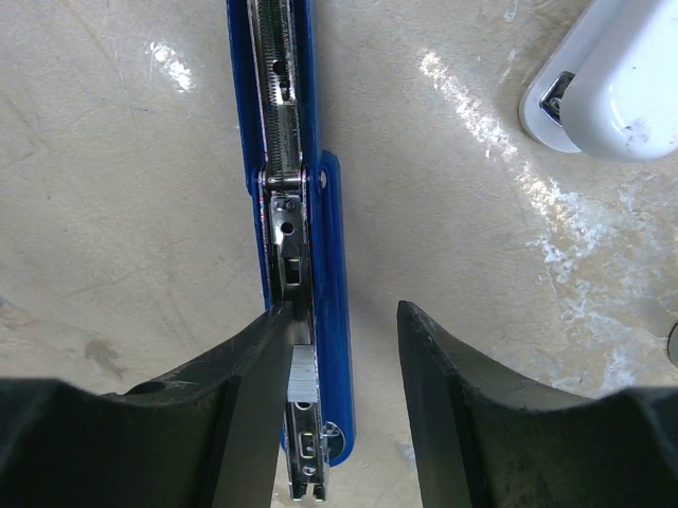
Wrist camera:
- Pixel (x=99, y=37) or pixel (x=249, y=76): which one is farther away from the camera? Tell me briefly.
- Ranking pixel (x=99, y=37) and pixel (x=249, y=76) by depth, the farther comes out as pixel (x=99, y=37).
- Pixel (x=231, y=141) — depth, in meters? No need to be exact. Tell me briefly.
- Pixel (x=231, y=141) has a depth from the camera of 0.16 metres.
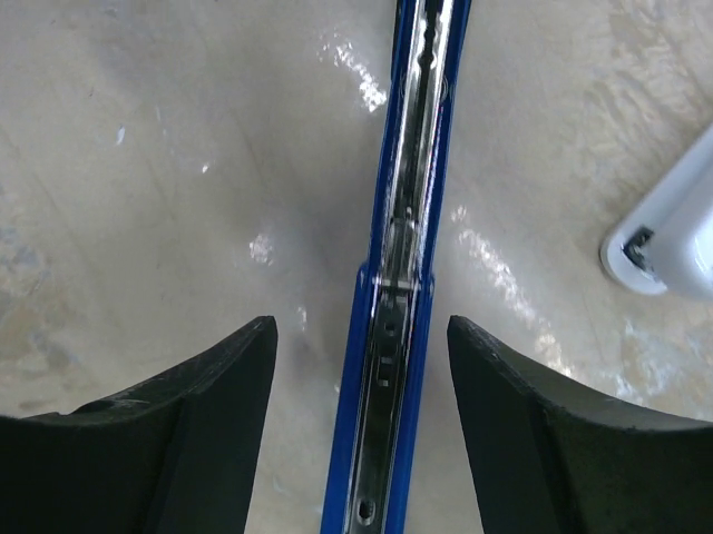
- Pixel (x=449, y=310) — depth, in meters? No need to be exact. Tell me briefly.
- Pixel (x=449, y=310) has a depth from the camera of 0.18 metres.
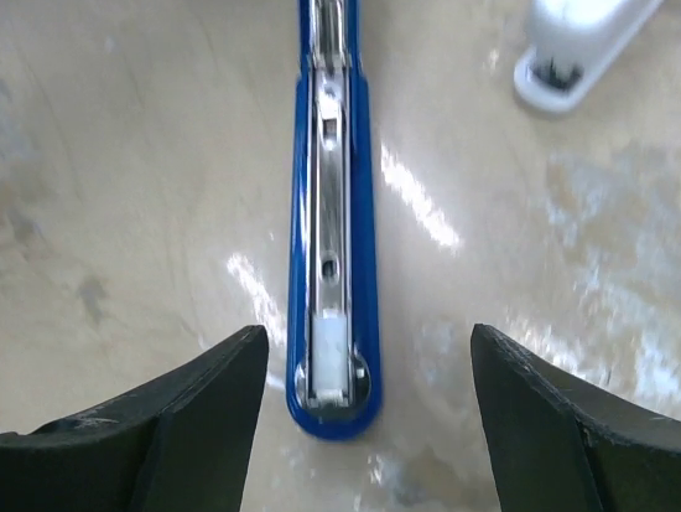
- Pixel (x=112, y=154) — depth, in meters? No need to be exact. Tell me briefly.
- Pixel (x=112, y=154) has a depth from the camera of 0.25 metres.
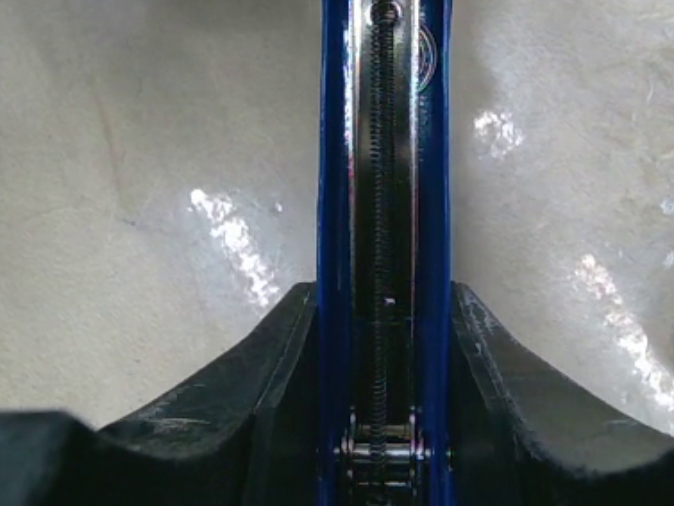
- Pixel (x=124, y=396) — depth, in meters? No need to be exact. Tell me briefly.
- Pixel (x=124, y=396) has a depth from the camera of 0.18 metres.
